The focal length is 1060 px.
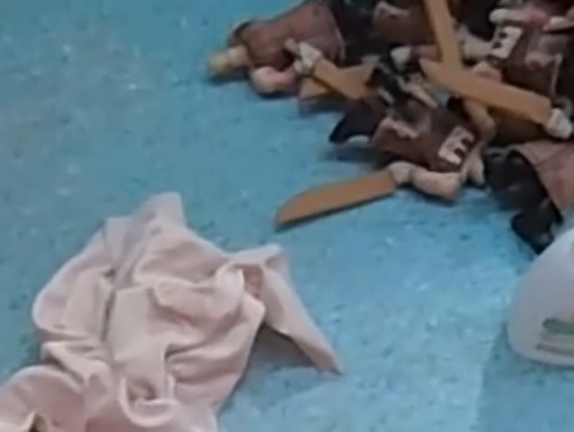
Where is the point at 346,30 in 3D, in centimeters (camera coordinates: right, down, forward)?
(2.1, -6.7, 38.7)

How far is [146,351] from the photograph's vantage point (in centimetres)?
29.8

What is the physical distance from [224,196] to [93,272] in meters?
0.062

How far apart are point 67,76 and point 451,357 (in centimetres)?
17.3

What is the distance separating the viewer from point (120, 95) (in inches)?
15.18

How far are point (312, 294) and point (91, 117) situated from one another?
106 mm

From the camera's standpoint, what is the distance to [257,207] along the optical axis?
36.0 centimetres

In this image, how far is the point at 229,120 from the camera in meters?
0.381

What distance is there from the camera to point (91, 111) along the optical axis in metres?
0.381

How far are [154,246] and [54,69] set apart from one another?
0.363 feet

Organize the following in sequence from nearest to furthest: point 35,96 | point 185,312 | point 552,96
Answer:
point 185,312 → point 552,96 → point 35,96

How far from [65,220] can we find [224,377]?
84mm

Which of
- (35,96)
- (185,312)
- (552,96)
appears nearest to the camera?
(185,312)

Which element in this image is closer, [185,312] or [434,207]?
[185,312]

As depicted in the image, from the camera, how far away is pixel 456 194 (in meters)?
0.365

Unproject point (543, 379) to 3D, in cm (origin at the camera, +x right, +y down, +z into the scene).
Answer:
(8.0, 5.1, 32.9)

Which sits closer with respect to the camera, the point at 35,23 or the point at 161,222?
the point at 161,222

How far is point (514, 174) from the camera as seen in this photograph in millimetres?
349

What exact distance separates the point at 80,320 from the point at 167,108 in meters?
0.106

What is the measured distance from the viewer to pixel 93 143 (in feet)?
1.224

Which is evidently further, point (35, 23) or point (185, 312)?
point (35, 23)

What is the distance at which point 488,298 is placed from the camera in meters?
0.344

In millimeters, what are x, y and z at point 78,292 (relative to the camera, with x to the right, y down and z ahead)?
(-61, 23, 311)
